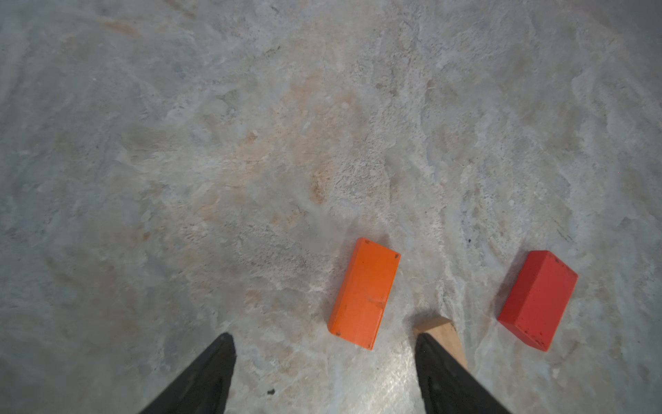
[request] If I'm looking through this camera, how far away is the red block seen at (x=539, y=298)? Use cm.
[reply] 16
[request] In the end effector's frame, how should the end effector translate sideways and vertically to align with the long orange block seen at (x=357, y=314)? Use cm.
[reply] right 2, then down 3
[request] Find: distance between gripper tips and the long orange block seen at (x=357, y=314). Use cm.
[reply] 6
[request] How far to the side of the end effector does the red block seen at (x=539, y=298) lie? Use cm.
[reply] right 15
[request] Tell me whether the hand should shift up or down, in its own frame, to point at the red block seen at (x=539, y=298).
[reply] down
